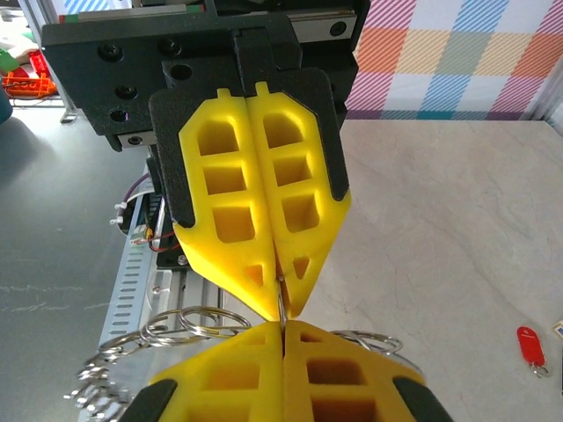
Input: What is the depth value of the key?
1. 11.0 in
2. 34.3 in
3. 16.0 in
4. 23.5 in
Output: 3
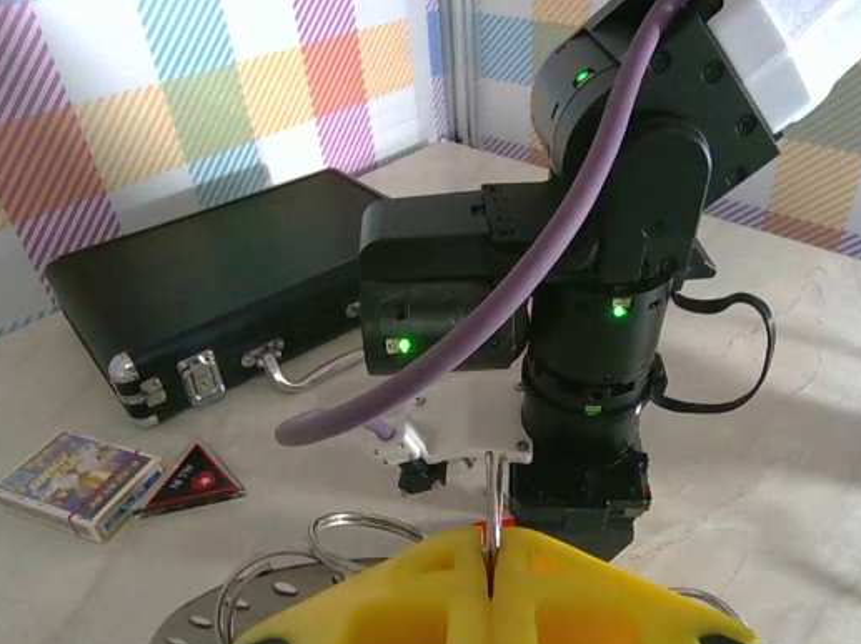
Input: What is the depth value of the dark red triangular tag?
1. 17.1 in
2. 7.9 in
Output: 1
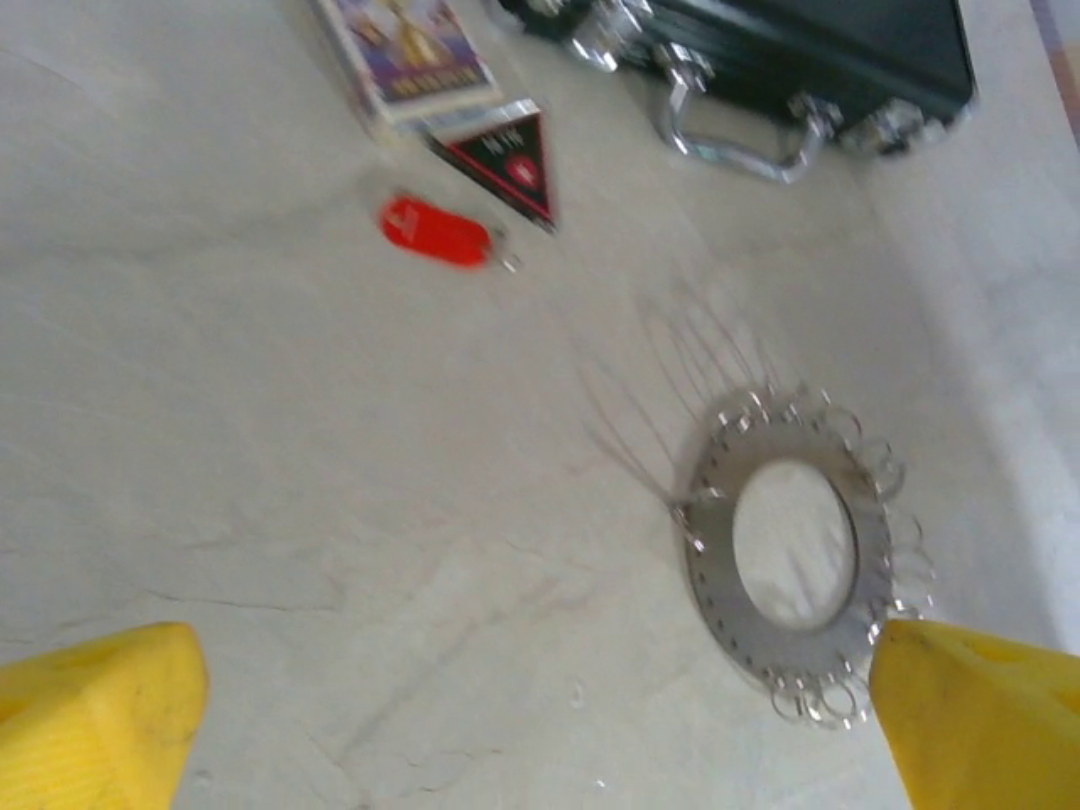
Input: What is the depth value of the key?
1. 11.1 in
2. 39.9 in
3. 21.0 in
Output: 1
